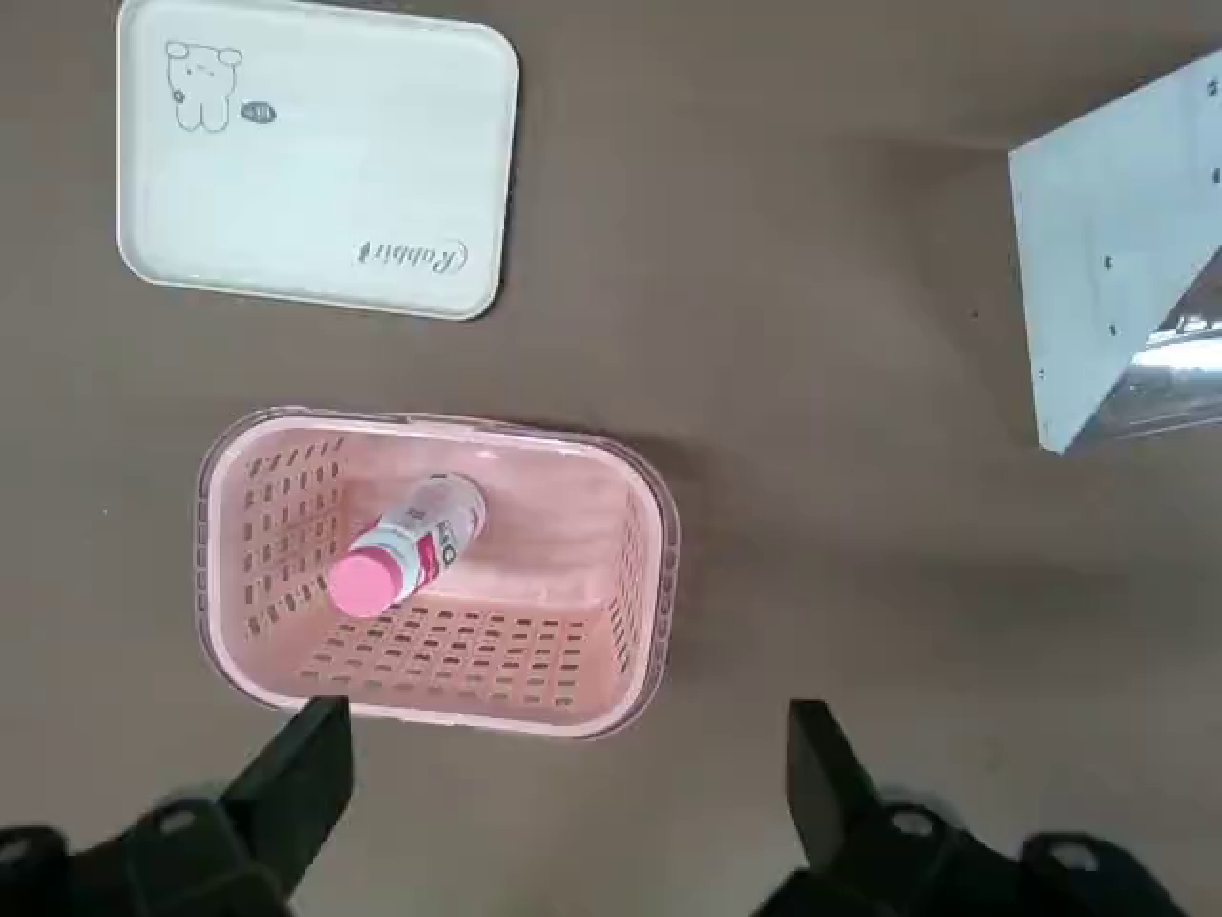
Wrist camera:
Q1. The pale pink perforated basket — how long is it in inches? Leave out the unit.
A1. 12

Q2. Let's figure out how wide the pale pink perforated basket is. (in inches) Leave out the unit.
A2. 8

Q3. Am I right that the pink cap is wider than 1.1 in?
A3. Yes

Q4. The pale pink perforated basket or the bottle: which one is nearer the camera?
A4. bottle

